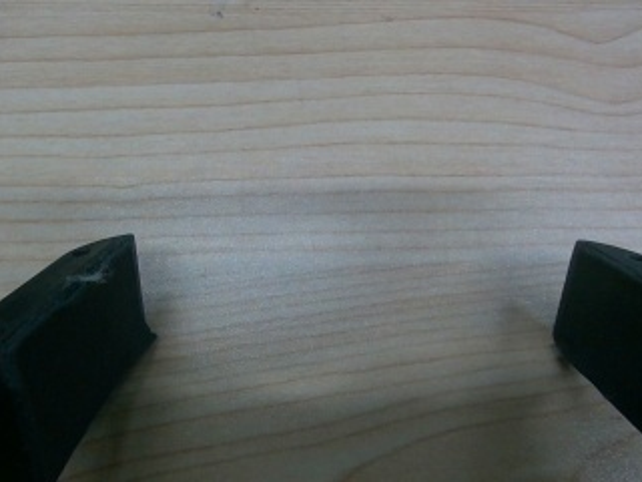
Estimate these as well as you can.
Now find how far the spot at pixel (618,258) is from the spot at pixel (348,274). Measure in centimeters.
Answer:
~5.4 centimeters
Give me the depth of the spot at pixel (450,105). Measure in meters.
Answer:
~0.129 meters
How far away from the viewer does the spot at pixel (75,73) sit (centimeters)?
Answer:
~13.1 centimeters
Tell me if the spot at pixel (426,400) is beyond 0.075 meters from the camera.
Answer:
Yes
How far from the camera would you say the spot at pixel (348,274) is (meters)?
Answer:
~0.106 meters
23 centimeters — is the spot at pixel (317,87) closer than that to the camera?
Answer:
Yes
